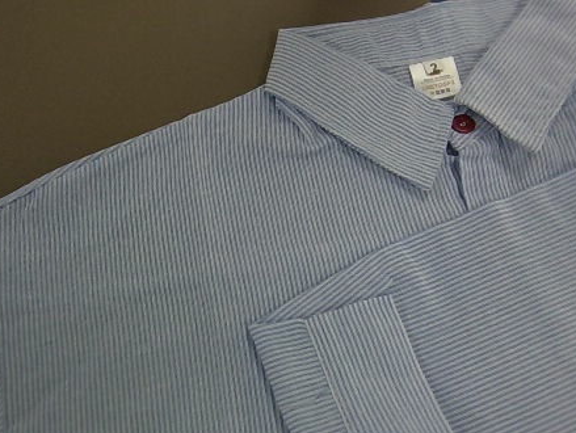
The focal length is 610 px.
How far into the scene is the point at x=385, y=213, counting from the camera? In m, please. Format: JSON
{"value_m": 0.322}

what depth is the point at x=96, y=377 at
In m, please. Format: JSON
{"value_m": 0.286}

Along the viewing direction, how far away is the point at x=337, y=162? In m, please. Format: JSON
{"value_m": 0.335}

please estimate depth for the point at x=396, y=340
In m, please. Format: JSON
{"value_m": 0.296}

